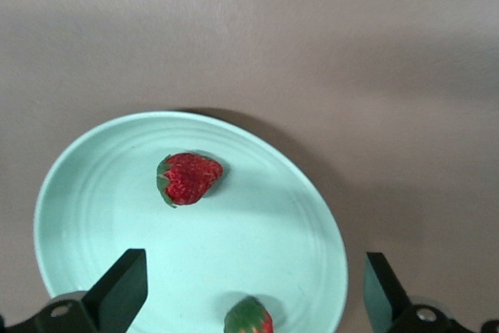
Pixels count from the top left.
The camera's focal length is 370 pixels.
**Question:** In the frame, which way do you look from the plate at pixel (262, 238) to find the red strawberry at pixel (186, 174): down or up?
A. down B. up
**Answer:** B. up

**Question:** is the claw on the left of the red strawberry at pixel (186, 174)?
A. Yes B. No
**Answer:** B. No

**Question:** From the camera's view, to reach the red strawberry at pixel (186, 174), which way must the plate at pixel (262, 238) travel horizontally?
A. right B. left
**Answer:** B. left

